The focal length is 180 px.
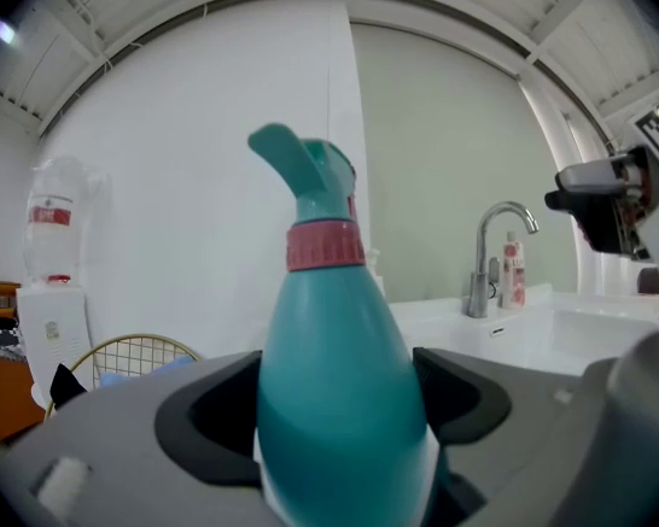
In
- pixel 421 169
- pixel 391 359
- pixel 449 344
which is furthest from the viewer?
pixel 421 169

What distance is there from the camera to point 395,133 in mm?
596

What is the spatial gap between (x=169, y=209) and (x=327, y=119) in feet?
1.618

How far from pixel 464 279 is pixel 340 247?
710 millimetres

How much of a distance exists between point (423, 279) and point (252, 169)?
1.991 ft

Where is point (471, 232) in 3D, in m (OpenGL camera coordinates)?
(0.546, 0.123, -0.589)

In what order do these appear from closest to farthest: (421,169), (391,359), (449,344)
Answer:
(391,359) < (449,344) < (421,169)

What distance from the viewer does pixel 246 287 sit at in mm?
392

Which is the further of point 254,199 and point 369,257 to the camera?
point 254,199

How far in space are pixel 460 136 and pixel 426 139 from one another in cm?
20.2

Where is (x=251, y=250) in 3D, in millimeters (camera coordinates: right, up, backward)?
(-177, 30, -396)

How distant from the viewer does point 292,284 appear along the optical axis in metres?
0.071

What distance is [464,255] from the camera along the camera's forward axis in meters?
0.583

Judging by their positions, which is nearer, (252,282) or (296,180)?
(296,180)

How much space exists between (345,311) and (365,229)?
358 millimetres

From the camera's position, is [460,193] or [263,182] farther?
[460,193]

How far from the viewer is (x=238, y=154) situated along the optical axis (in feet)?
1.338

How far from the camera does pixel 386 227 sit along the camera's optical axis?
57.6cm

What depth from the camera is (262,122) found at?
41.3 cm

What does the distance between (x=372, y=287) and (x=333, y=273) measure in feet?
0.058

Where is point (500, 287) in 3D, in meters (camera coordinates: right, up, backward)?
(0.446, -0.063, -0.366)

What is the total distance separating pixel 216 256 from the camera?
395 millimetres

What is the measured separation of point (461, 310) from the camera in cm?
37.8
